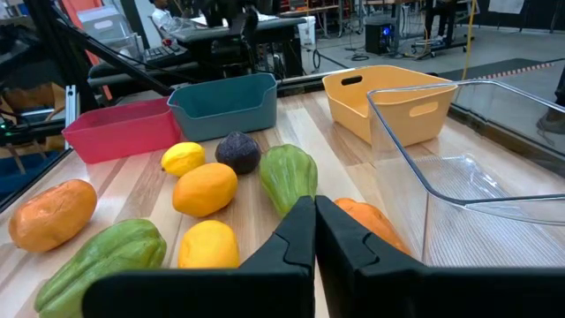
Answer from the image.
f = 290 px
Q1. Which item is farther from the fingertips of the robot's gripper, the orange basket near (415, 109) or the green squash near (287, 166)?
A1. the orange basket

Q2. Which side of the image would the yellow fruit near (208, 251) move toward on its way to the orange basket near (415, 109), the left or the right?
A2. right

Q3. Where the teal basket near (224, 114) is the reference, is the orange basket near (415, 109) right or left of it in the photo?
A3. right

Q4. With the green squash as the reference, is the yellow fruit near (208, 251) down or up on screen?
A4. down

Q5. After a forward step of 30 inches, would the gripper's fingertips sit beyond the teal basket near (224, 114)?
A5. yes

